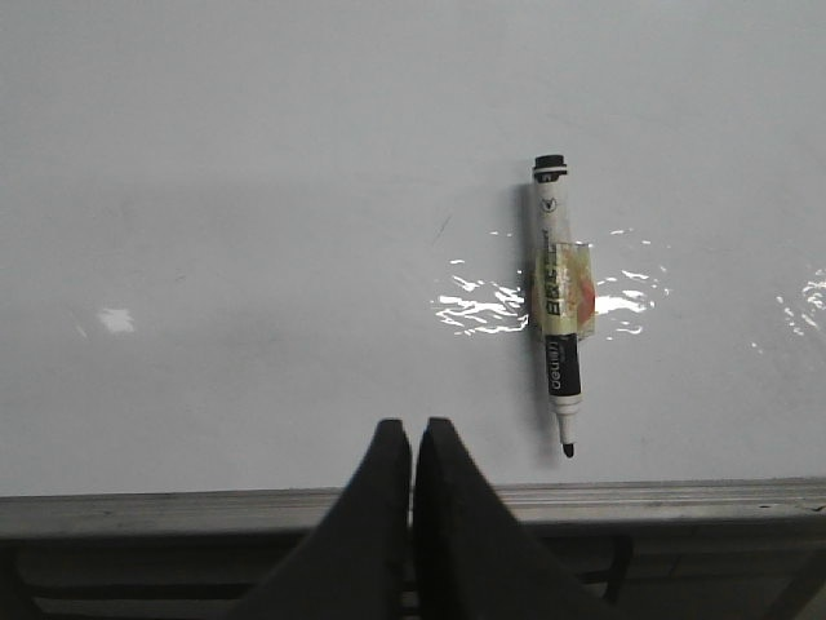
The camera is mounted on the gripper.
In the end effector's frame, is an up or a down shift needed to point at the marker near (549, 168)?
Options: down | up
up

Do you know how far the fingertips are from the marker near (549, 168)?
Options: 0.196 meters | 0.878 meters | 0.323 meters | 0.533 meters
0.196 meters

